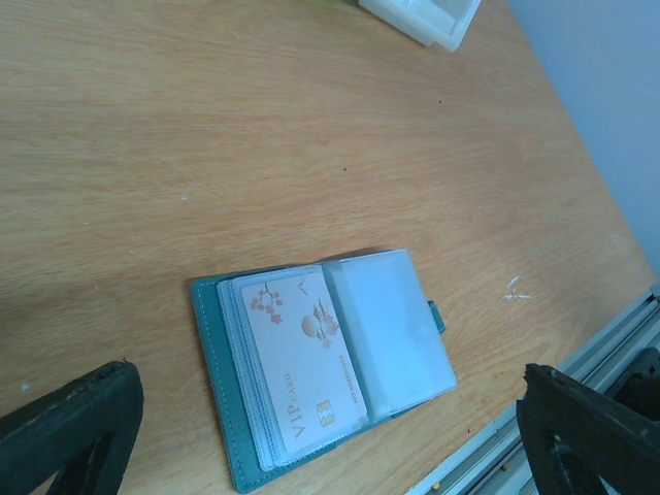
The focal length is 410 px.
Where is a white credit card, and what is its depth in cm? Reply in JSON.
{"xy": [301, 345], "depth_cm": 21.8}
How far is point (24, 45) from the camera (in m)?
0.209
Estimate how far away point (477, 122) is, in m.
0.455
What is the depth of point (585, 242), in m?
0.494
